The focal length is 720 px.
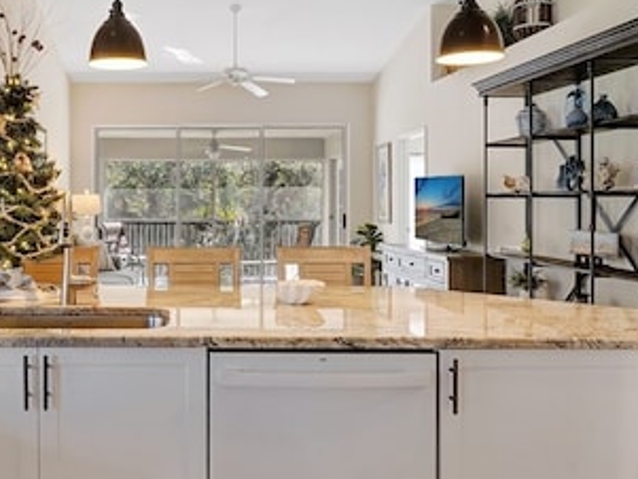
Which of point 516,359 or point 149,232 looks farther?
point 149,232

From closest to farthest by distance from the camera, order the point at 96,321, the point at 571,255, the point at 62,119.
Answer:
the point at 96,321, the point at 571,255, the point at 62,119

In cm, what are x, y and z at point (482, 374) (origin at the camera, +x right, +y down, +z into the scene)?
(43, 37, 210)

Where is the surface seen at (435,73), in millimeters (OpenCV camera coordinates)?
(1066, -1596, 7312)

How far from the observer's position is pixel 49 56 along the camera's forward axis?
7169 mm

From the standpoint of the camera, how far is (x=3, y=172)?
10.1ft

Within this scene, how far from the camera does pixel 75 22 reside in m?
6.84

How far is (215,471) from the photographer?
198 centimetres

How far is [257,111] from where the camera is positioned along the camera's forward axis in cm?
920

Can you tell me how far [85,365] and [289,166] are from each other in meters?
7.63

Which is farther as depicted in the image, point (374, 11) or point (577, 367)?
point (374, 11)

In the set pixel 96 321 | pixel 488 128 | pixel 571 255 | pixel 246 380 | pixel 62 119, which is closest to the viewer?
pixel 246 380

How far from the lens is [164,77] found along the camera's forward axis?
348 inches

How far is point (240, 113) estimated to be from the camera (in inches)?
361

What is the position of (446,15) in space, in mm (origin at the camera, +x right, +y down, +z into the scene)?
(1152, -2122, 7263)

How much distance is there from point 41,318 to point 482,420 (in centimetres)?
151

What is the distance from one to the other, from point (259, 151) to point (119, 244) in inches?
84.7

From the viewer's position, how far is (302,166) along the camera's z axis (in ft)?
31.2

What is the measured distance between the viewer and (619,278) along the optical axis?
14.5 feet

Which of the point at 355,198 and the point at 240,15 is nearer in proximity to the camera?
the point at 240,15

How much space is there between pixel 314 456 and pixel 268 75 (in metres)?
7.47

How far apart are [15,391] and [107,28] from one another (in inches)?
61.2

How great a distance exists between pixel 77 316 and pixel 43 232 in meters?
0.86
